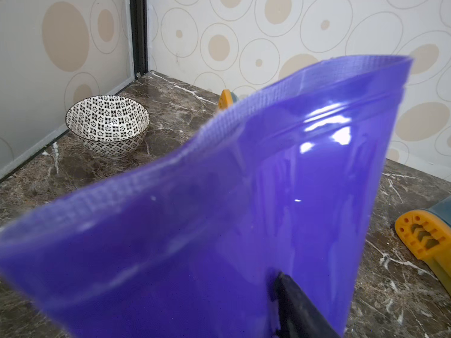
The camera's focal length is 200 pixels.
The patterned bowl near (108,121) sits 0.351 meters from the gripper's fingertips.
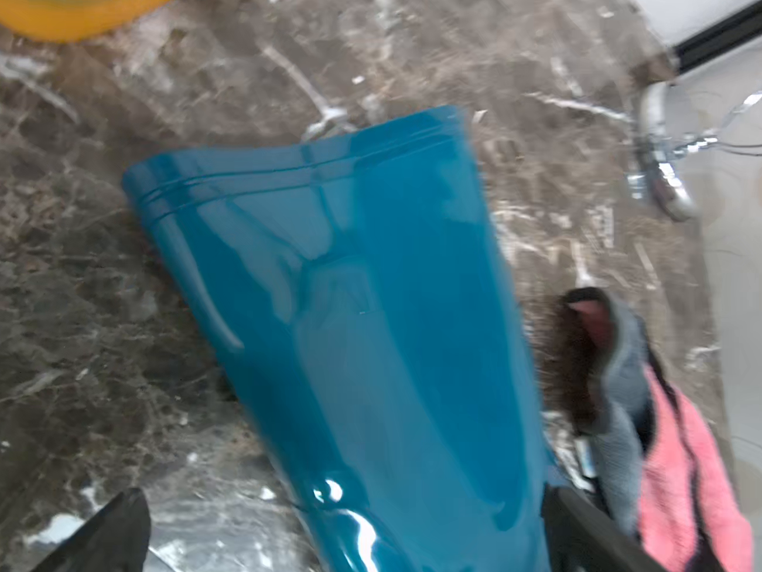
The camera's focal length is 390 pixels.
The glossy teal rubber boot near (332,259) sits 0.091 meters from the gripper's fingertips.
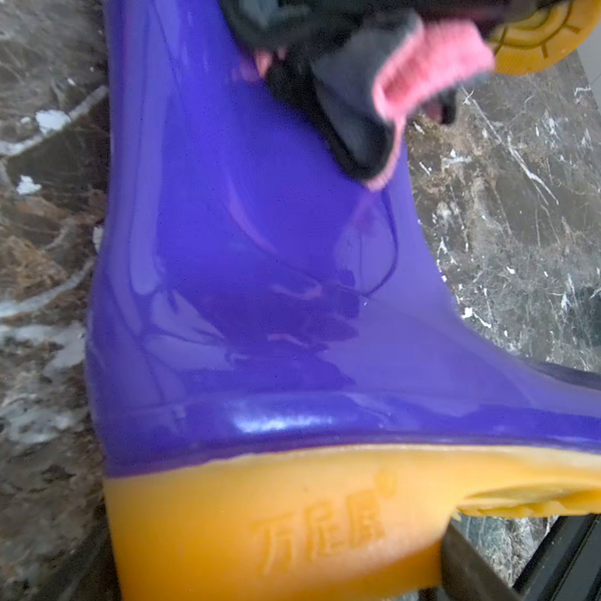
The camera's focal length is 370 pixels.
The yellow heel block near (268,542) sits 0.035 meters from the gripper's fingertips.
